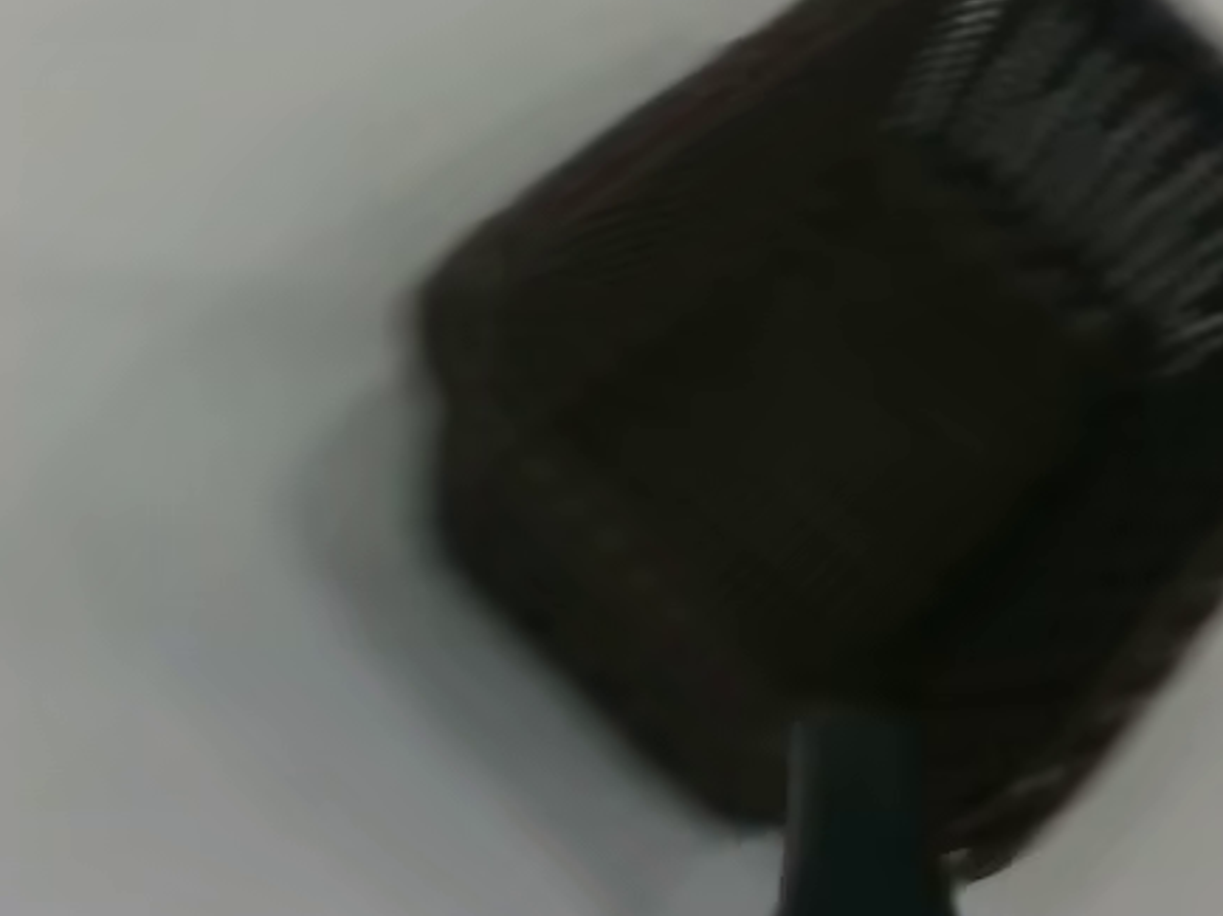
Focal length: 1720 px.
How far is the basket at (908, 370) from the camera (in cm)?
51.4
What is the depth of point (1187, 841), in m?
0.520
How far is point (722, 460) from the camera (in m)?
0.527
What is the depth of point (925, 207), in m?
0.592
